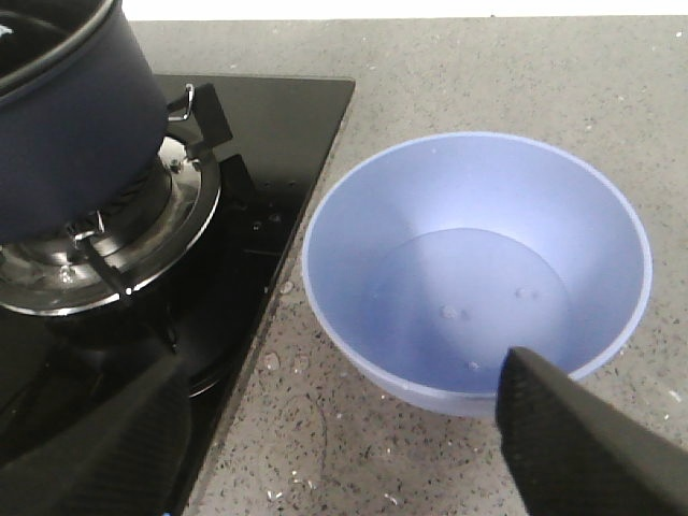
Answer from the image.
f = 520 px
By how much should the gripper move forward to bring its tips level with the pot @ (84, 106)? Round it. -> Approximately 17 centimeters.
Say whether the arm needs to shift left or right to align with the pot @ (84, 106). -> Left.
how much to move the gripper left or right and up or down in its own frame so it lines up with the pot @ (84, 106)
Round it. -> 13 centimeters left, then 4 centimeters up.
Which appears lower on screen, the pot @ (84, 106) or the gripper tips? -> The gripper tips.
